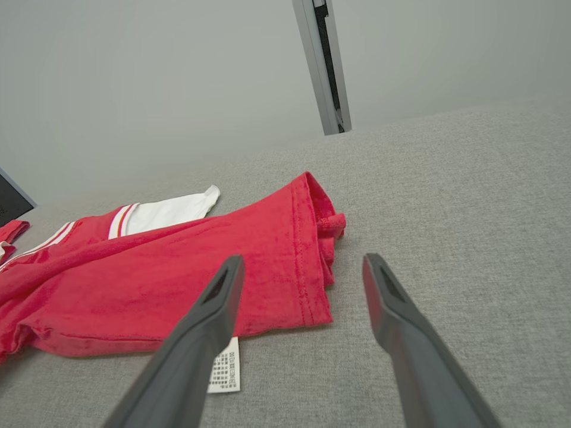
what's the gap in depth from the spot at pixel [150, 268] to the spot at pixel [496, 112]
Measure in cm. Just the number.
11.6

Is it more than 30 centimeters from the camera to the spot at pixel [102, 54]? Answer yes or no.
Yes

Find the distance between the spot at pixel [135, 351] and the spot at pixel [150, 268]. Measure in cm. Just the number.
5.6

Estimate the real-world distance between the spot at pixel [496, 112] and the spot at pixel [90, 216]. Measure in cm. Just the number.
53.2

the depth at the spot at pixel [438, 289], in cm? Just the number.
16.9

